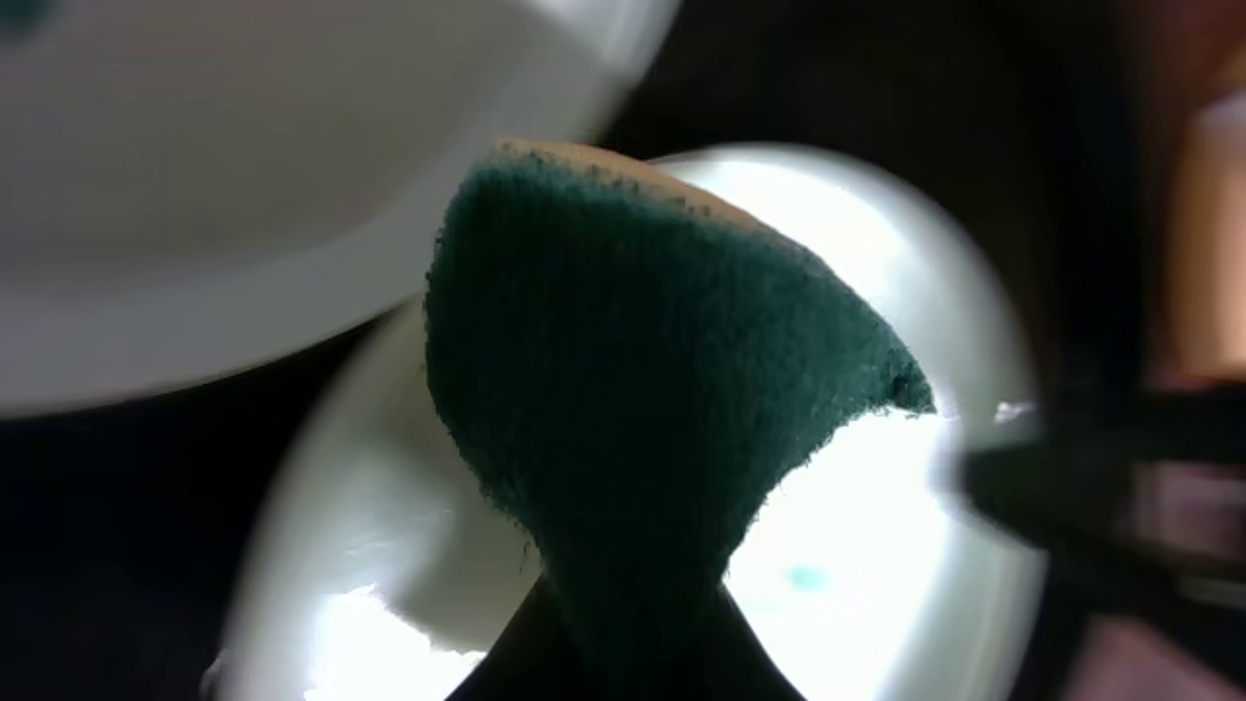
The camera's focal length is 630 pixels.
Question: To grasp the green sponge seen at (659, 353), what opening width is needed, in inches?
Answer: 2 in.

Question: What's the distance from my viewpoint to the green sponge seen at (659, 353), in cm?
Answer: 7 cm.

